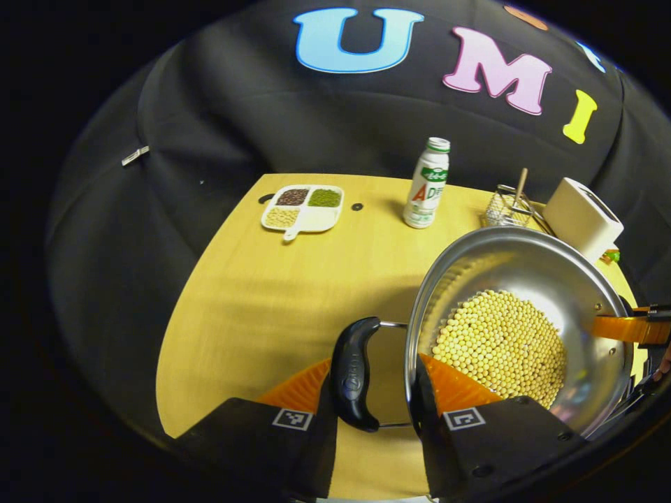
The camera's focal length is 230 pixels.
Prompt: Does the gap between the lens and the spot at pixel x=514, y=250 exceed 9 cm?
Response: yes

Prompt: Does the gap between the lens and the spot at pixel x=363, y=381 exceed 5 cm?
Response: yes

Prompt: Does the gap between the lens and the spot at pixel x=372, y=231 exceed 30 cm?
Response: yes

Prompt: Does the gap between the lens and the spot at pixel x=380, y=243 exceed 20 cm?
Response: yes

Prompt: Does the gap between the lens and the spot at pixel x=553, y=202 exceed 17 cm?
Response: yes

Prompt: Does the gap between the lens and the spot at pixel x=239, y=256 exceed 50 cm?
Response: no

